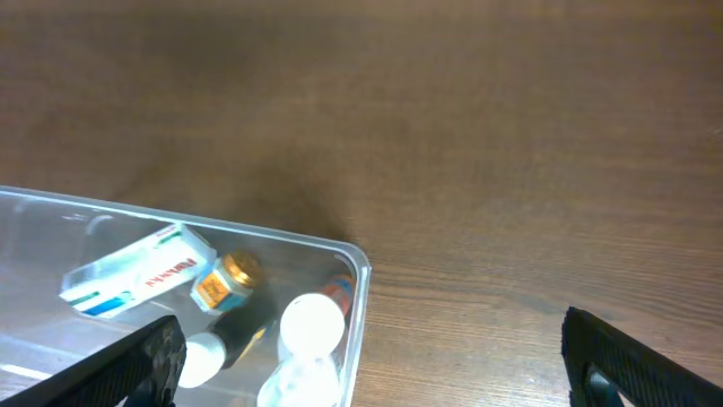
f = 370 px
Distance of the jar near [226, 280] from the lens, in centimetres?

~30.8 centimetres

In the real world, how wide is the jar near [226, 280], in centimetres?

~6.0 centimetres

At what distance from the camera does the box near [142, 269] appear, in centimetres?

~31.1 centimetres

